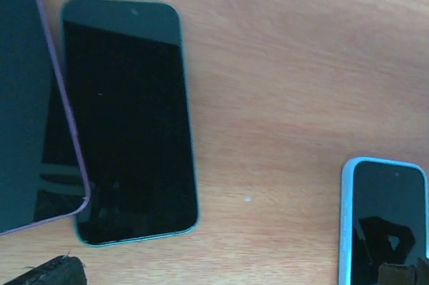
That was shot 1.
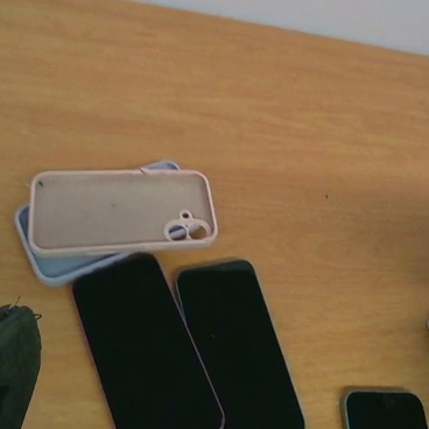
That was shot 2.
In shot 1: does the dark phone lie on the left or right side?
left

